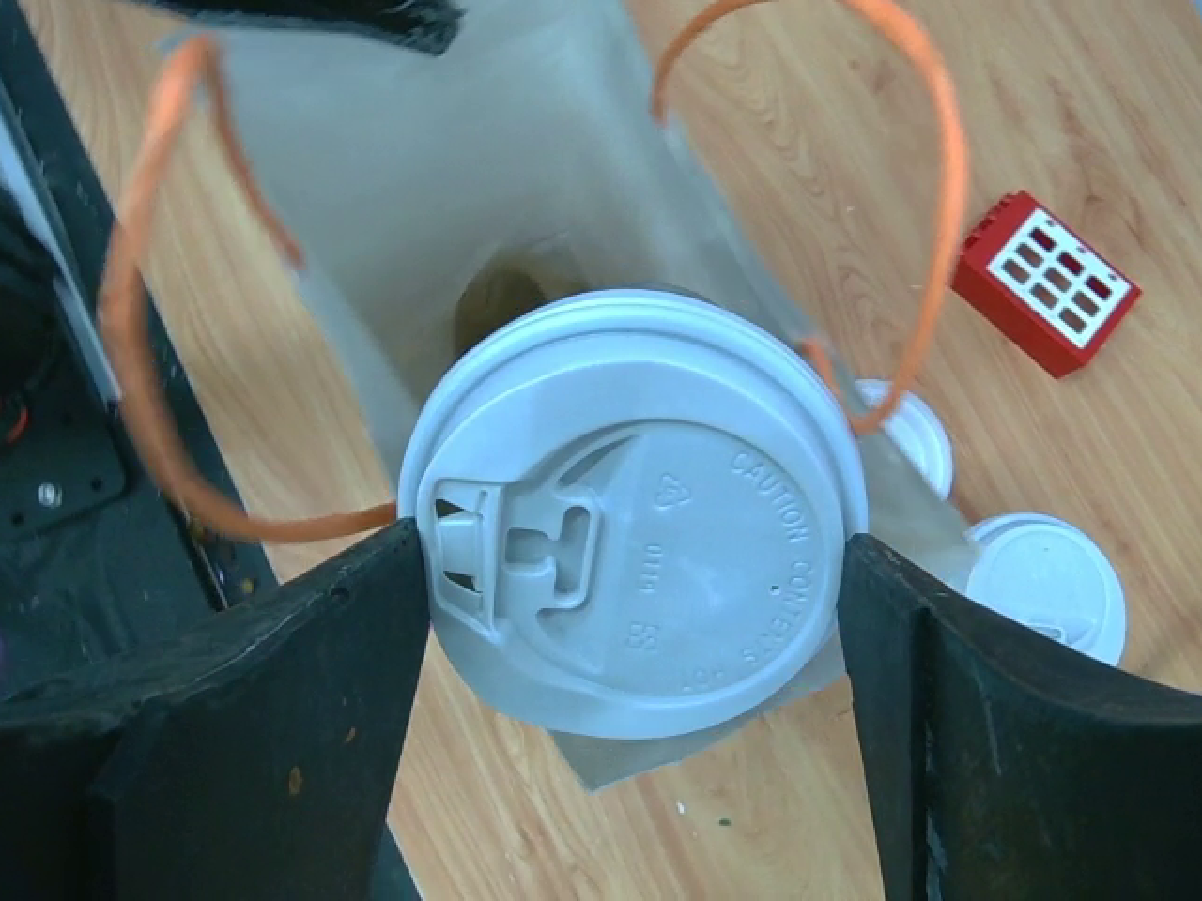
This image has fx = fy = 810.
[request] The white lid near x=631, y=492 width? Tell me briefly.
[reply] Maybe 7.8 centimetres.
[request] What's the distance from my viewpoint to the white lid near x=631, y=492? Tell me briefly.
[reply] 13.7 centimetres.
